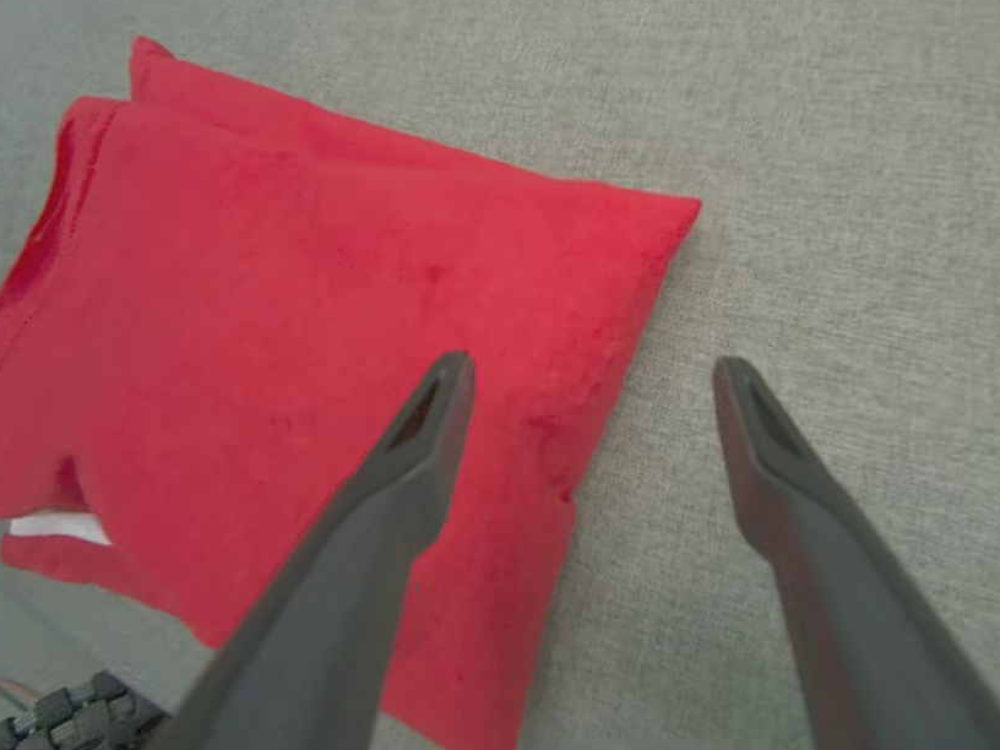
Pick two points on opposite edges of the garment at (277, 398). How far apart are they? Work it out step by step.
Physical span ≈ 15.9 cm
Endpoints: (197, 636), (371, 126)
Span in the image = √((371 − 197)² + (636 − 126)²) = 539 px
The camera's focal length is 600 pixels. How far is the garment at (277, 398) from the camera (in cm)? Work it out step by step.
Distance = focal length × physical span ÷ span in the image = 600 × 15.9 ÷ 539 = 17.7 cm
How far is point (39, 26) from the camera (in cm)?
33.3
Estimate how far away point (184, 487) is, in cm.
15.9
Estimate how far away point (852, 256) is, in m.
0.162
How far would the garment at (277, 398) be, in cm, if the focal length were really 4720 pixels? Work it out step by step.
Distance = focal length × physical span ÷ span in the image = 4720 × 15.9 ÷ 539 = 139.2 cm
